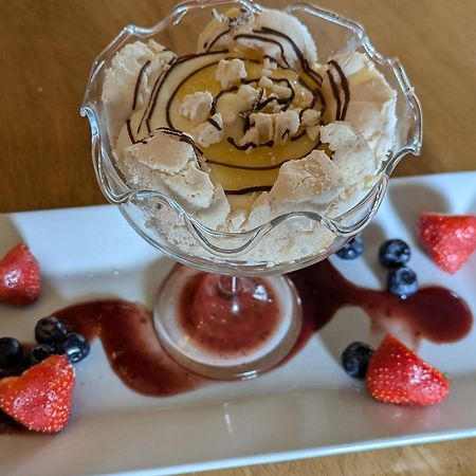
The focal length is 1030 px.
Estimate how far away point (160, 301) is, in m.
0.444
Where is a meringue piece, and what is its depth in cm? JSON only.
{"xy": [258, 28], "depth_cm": 39.9}
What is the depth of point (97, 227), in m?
0.449
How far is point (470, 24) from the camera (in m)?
0.568
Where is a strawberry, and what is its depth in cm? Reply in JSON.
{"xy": [403, 377], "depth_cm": 39.9}
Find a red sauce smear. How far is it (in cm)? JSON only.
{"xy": [318, 311], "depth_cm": 44.0}
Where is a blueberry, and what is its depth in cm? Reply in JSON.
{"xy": [357, 359], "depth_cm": 41.4}
